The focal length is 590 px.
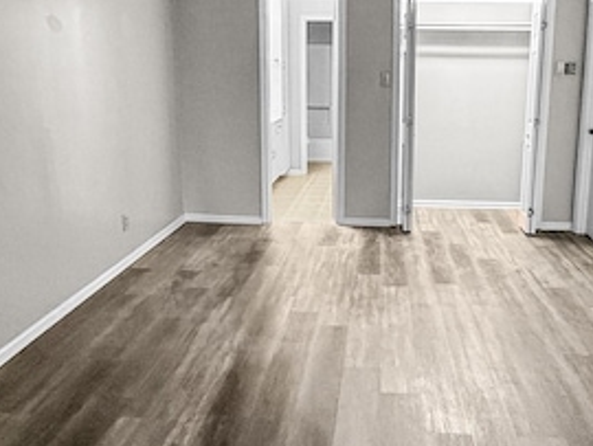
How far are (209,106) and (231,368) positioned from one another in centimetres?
291

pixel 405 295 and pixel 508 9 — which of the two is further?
pixel 508 9

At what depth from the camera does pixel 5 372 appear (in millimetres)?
2972

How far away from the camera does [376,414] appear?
2.51 meters

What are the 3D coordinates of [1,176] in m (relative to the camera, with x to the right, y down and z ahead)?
(-1.38, -0.24, 2.94)

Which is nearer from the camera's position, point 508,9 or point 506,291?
point 506,291

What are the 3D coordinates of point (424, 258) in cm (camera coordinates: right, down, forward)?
(101, 26, 446)

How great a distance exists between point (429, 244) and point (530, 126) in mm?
1392

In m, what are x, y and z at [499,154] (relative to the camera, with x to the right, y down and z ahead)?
(2.10, -0.71, 5.79)

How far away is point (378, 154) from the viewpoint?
5.11 meters

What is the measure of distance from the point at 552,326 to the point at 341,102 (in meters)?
2.61

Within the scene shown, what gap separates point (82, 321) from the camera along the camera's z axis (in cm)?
350

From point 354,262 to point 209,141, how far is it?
1842mm

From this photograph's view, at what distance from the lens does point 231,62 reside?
5088mm

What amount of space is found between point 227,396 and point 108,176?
198 cm

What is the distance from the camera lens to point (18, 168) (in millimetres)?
3071

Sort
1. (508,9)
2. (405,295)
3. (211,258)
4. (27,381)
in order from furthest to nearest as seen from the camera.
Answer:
(508,9)
(211,258)
(405,295)
(27,381)

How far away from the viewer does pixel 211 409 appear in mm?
2598

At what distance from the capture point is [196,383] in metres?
2.81

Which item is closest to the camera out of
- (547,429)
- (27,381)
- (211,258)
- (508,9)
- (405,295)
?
(547,429)

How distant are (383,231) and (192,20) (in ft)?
8.13

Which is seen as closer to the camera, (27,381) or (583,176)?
(27,381)

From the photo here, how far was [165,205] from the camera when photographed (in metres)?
5.14
